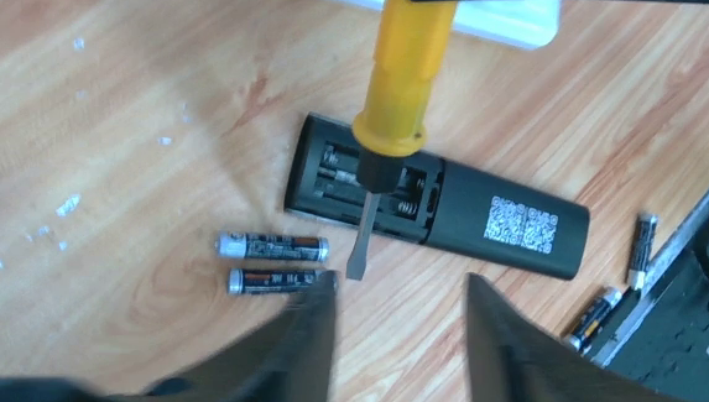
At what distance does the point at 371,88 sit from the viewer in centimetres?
12.8

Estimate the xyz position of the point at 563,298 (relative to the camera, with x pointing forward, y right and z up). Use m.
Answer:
(0.274, 0.112, -0.052)

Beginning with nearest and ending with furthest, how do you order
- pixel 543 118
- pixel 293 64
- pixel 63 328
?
pixel 63 328 → pixel 293 64 → pixel 543 118

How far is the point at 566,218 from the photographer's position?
0.25 meters

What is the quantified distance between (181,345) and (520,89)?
19.0 cm

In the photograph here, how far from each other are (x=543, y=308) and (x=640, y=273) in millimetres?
65

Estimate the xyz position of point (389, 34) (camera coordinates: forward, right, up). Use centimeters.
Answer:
(11.4, 0.8, 3.5)

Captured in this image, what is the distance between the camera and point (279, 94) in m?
0.21

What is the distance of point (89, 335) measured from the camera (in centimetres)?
19.2

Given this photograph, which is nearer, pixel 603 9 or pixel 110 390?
pixel 110 390

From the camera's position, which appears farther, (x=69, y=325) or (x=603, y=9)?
(x=603, y=9)

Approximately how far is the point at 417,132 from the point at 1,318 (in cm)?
14.9

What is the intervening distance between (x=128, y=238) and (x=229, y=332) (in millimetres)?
51

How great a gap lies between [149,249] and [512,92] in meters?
0.18

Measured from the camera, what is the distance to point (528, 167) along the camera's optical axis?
10.31 inches

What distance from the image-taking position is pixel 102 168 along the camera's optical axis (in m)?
0.19

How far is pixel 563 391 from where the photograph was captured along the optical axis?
0.07m

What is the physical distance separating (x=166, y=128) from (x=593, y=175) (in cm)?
21.2

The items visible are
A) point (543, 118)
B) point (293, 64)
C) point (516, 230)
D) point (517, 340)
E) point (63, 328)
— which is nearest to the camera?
point (517, 340)

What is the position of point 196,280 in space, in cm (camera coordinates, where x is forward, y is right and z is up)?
(20.5, -5.8, -3.0)

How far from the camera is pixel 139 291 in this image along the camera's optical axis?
19.8cm

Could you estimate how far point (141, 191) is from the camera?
19.7 centimetres

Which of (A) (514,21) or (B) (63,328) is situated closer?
(B) (63,328)
